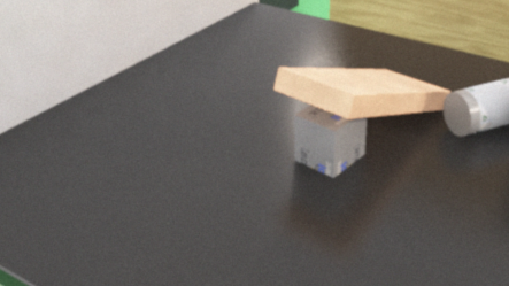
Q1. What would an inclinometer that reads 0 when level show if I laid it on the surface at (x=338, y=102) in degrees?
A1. 68

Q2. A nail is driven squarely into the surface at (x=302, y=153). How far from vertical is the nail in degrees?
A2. 90

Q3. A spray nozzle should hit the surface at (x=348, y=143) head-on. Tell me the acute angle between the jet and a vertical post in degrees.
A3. 90

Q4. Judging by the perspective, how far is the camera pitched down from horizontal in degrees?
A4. 33

